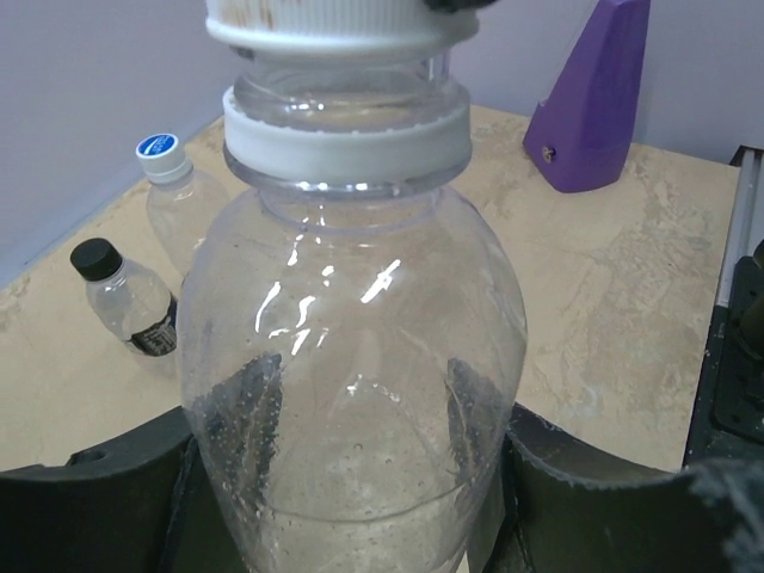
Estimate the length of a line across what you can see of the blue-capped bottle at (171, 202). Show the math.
True size ≈ 5.6 cm
Endpoints: (148, 216), (214, 179)
Size in the image = √((214 - 148)² + (216 - 179)²) = 76 px
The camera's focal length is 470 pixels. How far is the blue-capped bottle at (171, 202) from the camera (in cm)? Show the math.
Distance from the camera = focal length · true size / size in the image = 470 · 5.6 / 76 = 34.6 cm
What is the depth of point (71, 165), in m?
0.586
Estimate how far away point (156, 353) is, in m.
0.403
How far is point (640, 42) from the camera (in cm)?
44.7
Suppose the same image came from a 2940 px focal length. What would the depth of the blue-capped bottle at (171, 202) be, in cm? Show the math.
Distance from the camera = focal length · true size / size in the image = 2940 · 5.6 / 76 = 216.6 cm
